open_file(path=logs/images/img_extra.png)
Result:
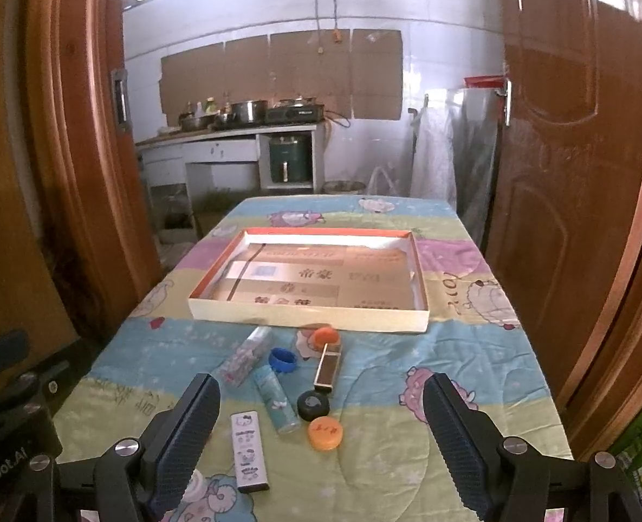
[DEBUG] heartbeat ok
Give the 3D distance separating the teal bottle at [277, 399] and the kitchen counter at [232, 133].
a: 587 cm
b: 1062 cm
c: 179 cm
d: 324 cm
c
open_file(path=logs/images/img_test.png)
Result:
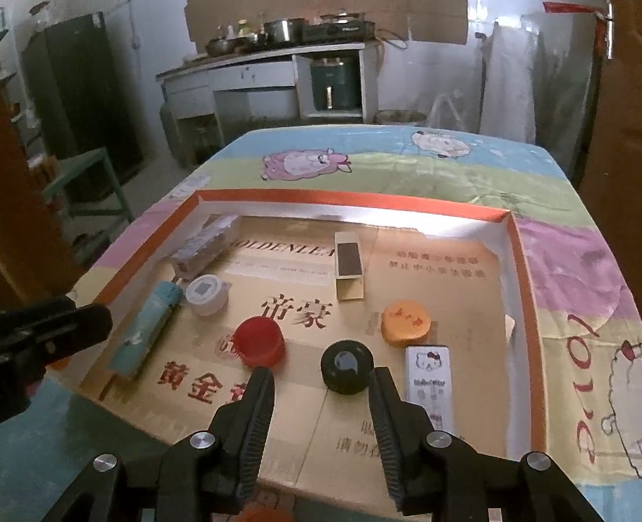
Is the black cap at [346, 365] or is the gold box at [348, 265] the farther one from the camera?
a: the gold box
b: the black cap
a
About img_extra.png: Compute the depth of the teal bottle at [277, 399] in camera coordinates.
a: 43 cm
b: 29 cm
b
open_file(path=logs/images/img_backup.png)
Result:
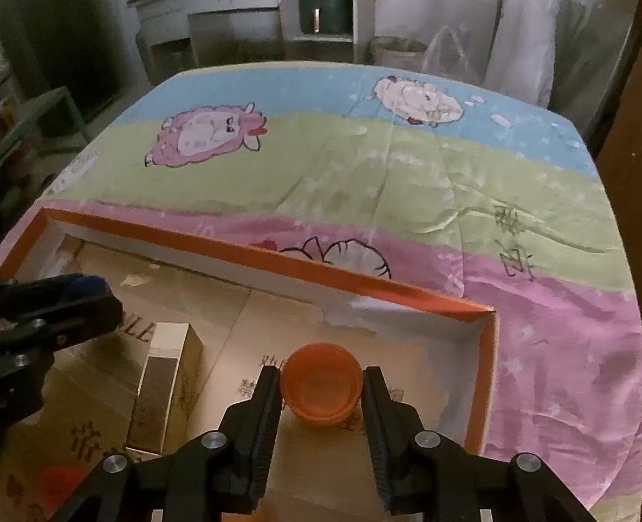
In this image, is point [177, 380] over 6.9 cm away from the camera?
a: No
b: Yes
b
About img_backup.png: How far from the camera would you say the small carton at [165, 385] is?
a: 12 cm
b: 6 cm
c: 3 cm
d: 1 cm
a
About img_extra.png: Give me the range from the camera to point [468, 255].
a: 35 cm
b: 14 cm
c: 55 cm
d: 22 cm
c
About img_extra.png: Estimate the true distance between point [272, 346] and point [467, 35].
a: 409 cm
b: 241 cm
b
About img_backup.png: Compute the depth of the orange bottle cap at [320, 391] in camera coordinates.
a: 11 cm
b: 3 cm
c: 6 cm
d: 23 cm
a
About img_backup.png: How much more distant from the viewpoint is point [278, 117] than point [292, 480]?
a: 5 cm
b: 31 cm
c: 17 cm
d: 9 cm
c
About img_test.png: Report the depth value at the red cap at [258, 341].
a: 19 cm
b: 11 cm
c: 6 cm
a
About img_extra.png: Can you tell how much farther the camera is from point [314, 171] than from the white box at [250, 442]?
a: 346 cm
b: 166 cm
b
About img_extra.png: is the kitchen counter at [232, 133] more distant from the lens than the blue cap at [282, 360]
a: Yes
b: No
a
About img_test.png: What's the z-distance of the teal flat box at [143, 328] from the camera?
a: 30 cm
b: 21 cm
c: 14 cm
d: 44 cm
b
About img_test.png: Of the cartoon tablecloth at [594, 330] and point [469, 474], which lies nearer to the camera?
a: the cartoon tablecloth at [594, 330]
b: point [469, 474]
b
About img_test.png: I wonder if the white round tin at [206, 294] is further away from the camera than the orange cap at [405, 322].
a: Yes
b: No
a
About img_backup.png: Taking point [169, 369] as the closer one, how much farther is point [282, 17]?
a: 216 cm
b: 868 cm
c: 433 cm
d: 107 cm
d
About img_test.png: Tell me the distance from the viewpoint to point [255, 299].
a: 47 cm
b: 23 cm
b
